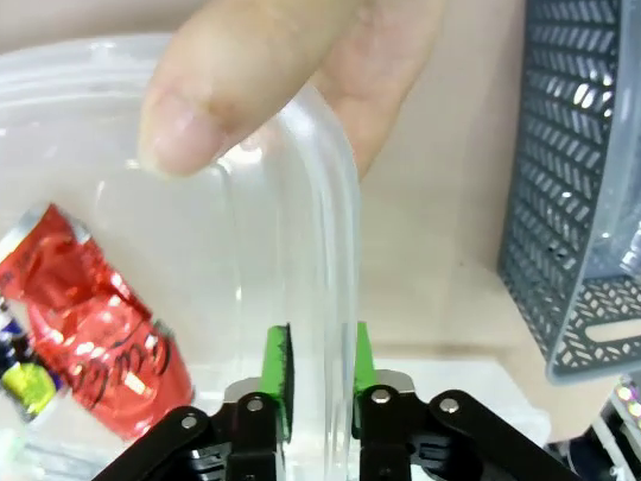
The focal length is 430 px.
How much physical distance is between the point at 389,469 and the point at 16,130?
32.1cm

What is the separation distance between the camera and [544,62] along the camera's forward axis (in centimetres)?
25.5

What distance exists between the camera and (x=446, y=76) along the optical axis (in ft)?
0.946

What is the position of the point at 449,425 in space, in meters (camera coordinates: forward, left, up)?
(0.095, -0.032, -0.045)

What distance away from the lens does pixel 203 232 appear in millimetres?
318

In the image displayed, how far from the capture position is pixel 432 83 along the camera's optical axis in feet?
0.954

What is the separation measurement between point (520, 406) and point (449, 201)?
0.196 metres

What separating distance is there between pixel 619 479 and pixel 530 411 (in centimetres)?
144.8

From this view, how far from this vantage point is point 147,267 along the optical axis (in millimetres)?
330

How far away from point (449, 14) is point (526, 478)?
0.288 m

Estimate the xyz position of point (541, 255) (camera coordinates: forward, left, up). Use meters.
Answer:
(0.283, -0.160, -0.010)

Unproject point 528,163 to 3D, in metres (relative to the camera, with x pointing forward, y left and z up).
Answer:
(0.297, -0.157, 0.059)

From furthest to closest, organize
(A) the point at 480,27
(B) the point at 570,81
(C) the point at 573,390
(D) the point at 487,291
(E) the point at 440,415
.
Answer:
(C) the point at 573,390 > (D) the point at 487,291 > (A) the point at 480,27 > (B) the point at 570,81 > (E) the point at 440,415

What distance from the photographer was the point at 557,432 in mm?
501

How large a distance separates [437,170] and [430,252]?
72 millimetres

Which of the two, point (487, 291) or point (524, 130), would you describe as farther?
point (487, 291)

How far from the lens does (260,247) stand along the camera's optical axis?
32.3 cm

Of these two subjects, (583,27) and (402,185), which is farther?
(402,185)

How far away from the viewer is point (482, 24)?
271mm

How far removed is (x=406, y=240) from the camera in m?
0.347

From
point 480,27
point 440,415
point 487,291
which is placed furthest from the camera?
point 487,291

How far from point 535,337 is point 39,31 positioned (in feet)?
1.438

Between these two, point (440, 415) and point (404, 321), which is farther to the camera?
point (404, 321)
